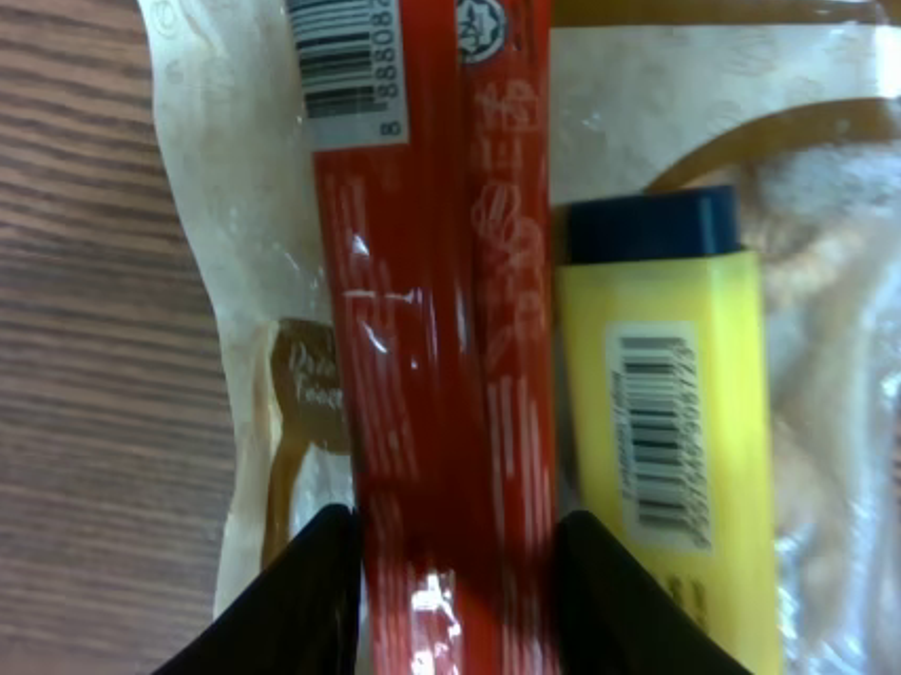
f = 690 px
In Hebrew reading order, which of the barcode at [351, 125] or the packet at [830, 62] would be read last?

the barcode

If a scanner moves across this frame left to right, which of the packet at [830, 62] or the barcode gets scanned earlier?

the barcode

